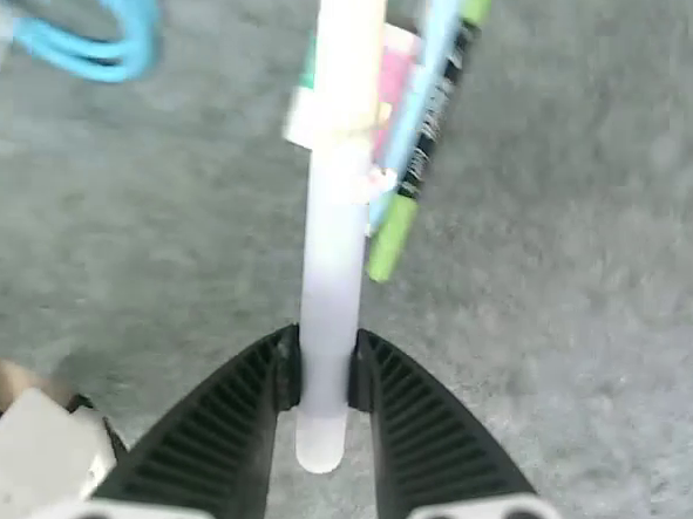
Would the surface at <5, 205> be farther from the viewpoint than the white pen at pixel <333, 250>? (Y/N)

Y.

Would the surface at <291, 517> be farther from the viewpoint than the surface at <402, 203>? (Y/N)

Y.

Would the surface at <113, 500> be farther from the viewpoint than the surface at <22, 255>? (Y/N)

N.

Give me the range from the camera to the surface at <175, 336>. Use centimeters. Number only.

24.6

What's the distance to the surface at <172, 147> from the camera position in centimeters? Number only.

22.2

